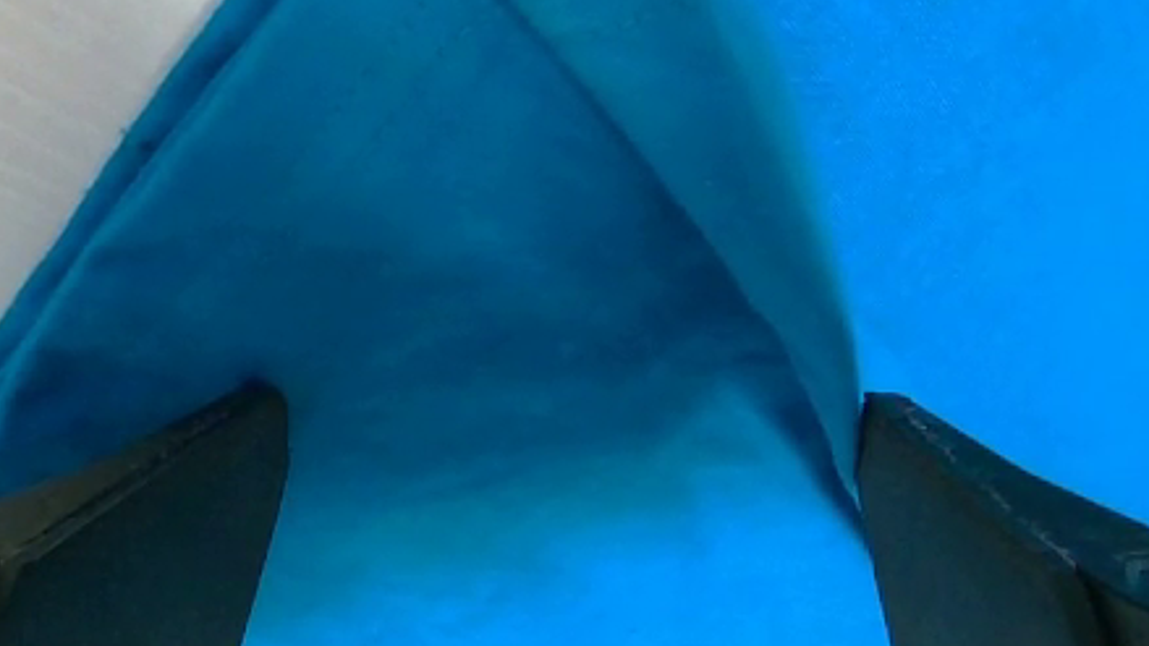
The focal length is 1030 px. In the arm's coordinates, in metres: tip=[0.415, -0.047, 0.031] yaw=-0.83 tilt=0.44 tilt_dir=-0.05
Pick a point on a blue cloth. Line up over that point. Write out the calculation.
Blue cloth: at (755, 40)
Spot straight below the gripper: (551, 379)
Error right in the picture ≈ 0.028 m
Error up in the picture ≈ 0.050 m
Picture right, in the arm's axes = (cos(yaw), sin(yaw)) = (cos(-0.83), sin(-0.83)) = (0.675, -0.738)
Picture up, in the arm's axes = (-sin(yaw), cos(yaw)) = (0.738, 0.675)
Move = error right * picture right + error up * picture up = 0.028 * (0.675, -0.738) + 0.050 * (0.738, 0.675) = (0.056, 0.013) m
Goal = tip + move = (0.415, -0.047) + (0.056, 0.013) = (0.471, -0.034) m
Length of the move = sqrt(0.056^2 + 0.013^2) = 0.057 m
Lined up already (within 0.02 m)? 0.057 >= 0.02, so no
